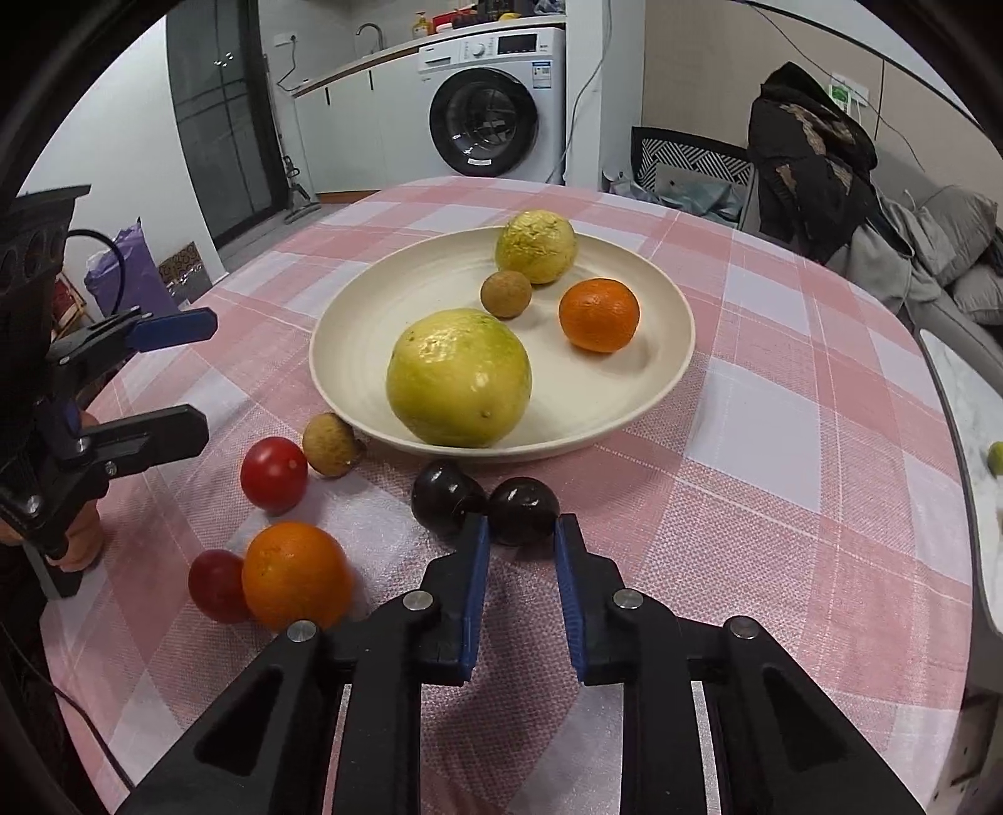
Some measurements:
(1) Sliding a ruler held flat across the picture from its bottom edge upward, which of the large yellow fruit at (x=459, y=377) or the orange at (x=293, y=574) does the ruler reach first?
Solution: The orange
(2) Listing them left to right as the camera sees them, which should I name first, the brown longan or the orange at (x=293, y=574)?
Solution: The orange
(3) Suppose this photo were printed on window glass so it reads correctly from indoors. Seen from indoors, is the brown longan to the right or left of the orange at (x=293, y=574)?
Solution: Right
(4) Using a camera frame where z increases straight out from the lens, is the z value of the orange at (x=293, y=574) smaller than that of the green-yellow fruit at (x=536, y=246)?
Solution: Yes
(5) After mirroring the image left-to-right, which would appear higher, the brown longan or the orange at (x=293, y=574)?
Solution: The brown longan
